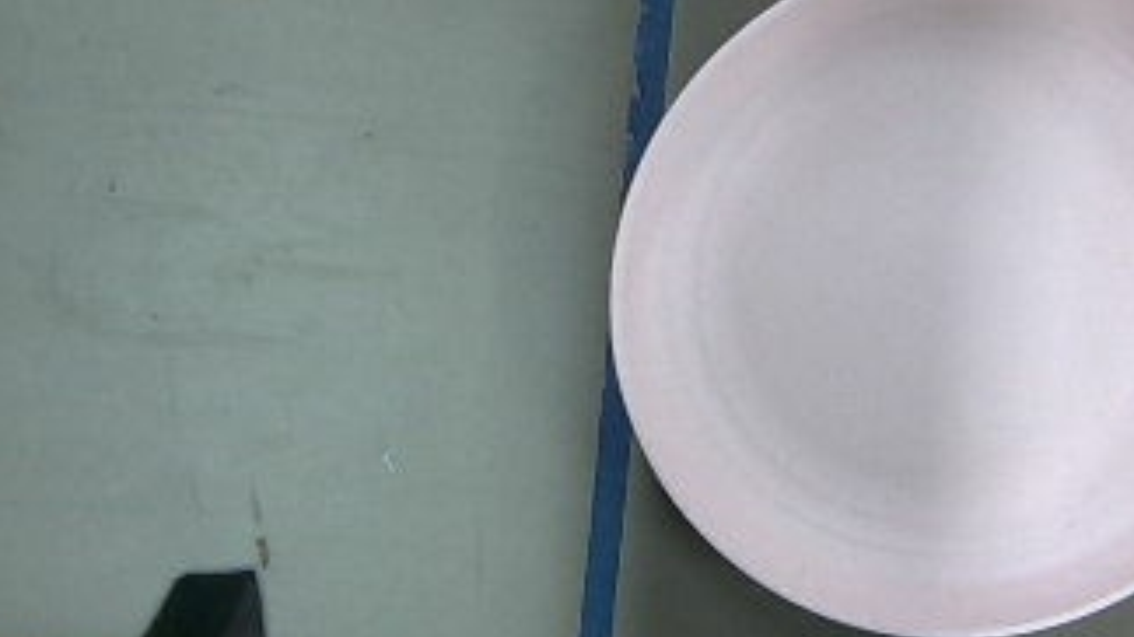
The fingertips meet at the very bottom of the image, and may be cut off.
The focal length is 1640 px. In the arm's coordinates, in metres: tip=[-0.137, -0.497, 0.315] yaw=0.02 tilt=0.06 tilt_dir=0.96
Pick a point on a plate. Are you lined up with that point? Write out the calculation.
Plate: at (967, 246)
Spot straight below the gripper: (662, 185)
Error right in the image ≈ 0.088 m
Error up in the image ≈ -0.022 m
Image right, in the arm's axes = (cos(yaw), sin(yaw)) = (cos(0.02), sin(0.02)) = (1.000, 0.020)
Image up, in the arm's axes = (-sin(yaw), cos(yaw)) = (-0.020, 1.000)
Move = error right × image right + error up × image up = 0.088 × (1.000, 0.020) + (-0.022) × (-0.020, 1.000) = (0.088, -0.020) m
Goal = tip + move = (-0.137, -0.497) + (0.088, -0.020) = (-0.049, -0.517) m
Length of the move = √(0.088² + (-0.020)²) = 0.090 m
Lined up (within 0.02 m)? 0.090 ≥ 0.02, so no
